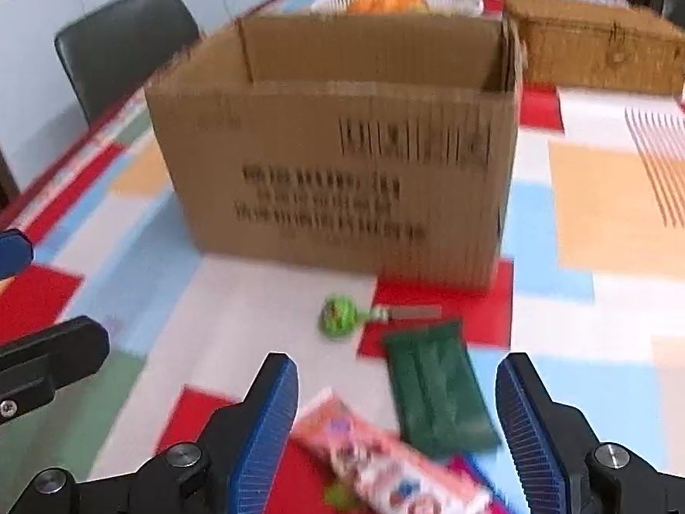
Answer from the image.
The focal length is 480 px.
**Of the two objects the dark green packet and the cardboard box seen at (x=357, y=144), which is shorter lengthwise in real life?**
dark green packet

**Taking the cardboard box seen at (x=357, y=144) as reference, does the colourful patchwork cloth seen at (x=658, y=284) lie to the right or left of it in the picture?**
right

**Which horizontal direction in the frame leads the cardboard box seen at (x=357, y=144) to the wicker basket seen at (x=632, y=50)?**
right

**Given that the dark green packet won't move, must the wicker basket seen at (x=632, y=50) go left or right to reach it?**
left

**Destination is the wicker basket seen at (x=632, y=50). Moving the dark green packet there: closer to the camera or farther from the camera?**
farther

